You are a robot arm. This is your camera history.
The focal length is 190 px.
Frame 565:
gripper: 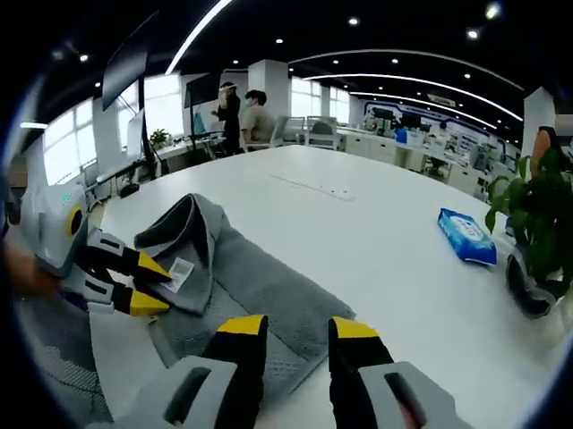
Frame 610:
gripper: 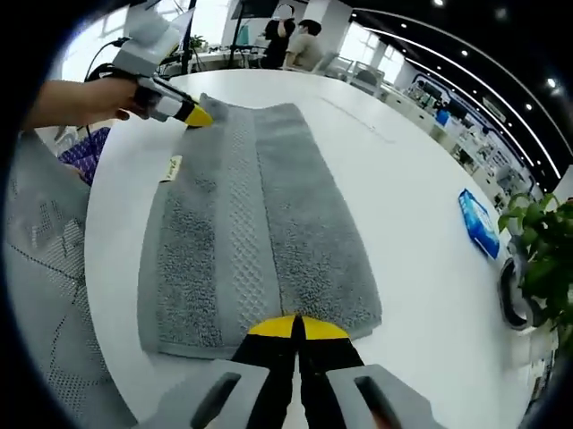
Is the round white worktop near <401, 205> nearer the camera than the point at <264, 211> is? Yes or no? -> no
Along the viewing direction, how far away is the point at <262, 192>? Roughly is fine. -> about 17 centimeters
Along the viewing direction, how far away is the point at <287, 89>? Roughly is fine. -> about 47 centimeters
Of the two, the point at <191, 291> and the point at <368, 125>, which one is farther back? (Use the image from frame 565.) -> the point at <368, 125>
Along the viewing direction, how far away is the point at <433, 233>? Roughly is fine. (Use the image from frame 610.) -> about 23 centimeters
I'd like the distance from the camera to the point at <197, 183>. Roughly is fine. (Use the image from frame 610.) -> about 16 centimeters
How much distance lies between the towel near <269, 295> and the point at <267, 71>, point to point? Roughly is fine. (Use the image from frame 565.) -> about 431 centimeters
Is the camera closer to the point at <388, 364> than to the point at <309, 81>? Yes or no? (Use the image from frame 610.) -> yes
